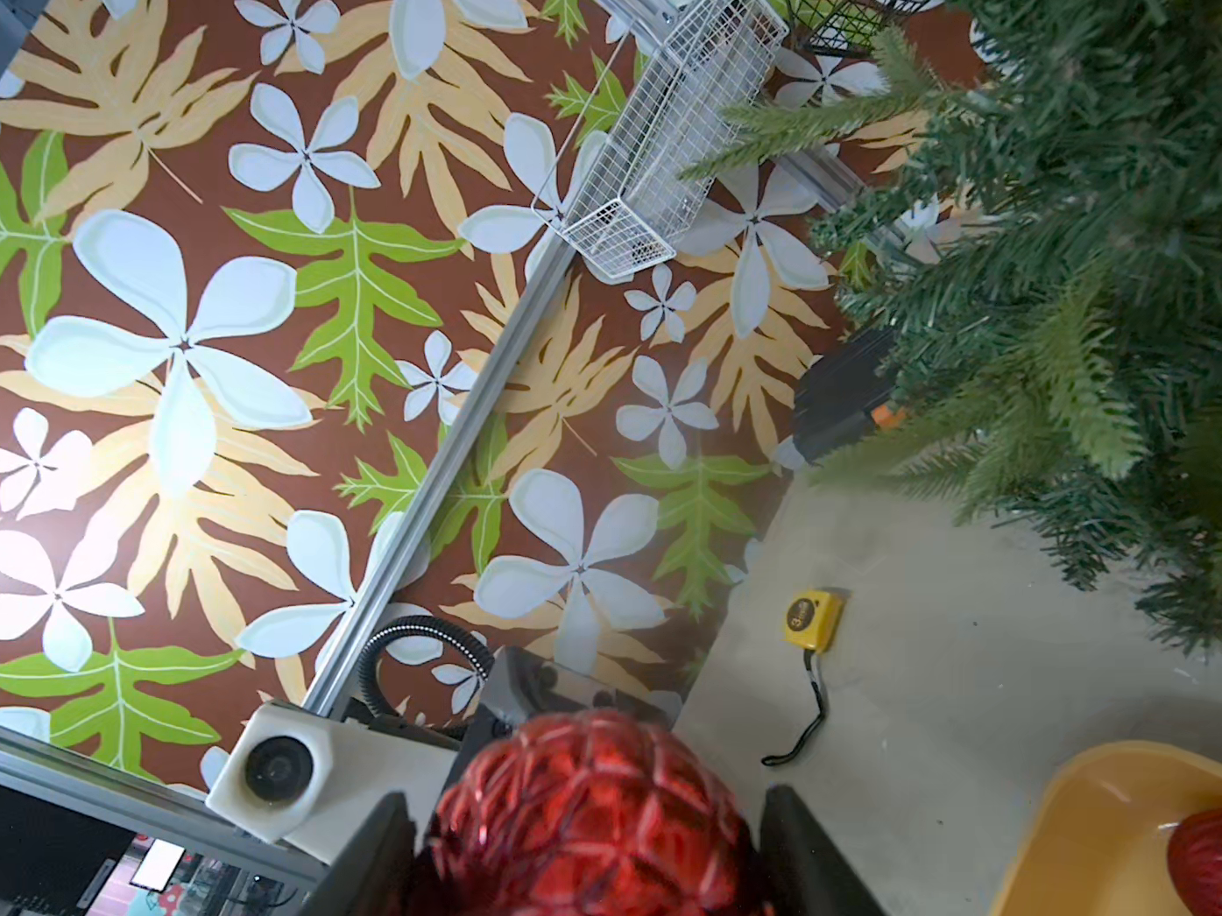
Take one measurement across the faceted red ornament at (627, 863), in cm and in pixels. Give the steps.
Real size ~ 4.5 cm
Edge pixels: (416, 863), (756, 863)
Size in the image = 756 - 416 = 340 px
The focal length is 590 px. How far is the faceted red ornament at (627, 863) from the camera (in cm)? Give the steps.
Depth = focal length * real size / size in the image = 590 * 4.5 / 340 = 7.8 cm
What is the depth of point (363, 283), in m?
0.665
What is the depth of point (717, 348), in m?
0.804
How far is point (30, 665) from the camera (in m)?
0.601
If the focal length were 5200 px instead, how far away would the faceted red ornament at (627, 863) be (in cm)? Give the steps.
Depth = focal length * real size / size in the image = 5200 * 4.5 / 340 = 68.8 cm
